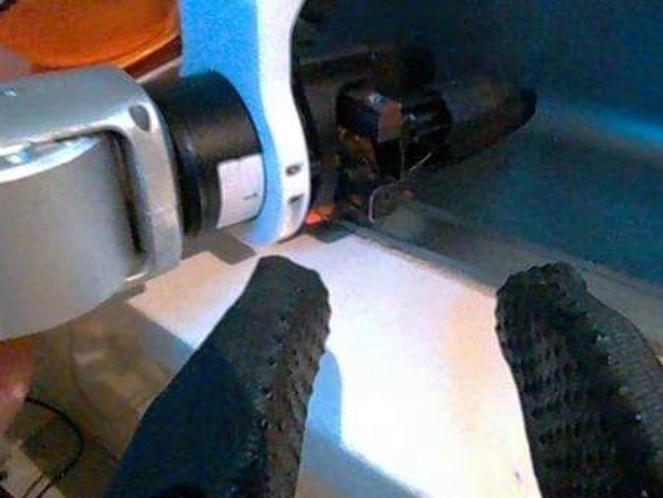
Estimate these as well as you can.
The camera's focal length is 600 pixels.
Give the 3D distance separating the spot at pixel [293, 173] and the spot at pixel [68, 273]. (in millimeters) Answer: 65mm
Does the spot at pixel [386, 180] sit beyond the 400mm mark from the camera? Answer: nope
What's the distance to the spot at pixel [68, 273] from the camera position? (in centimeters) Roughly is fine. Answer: 14cm
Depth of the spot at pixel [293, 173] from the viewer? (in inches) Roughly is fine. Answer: 7in
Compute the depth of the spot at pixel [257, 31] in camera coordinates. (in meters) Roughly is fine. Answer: 0.15m
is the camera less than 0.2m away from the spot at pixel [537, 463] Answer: yep
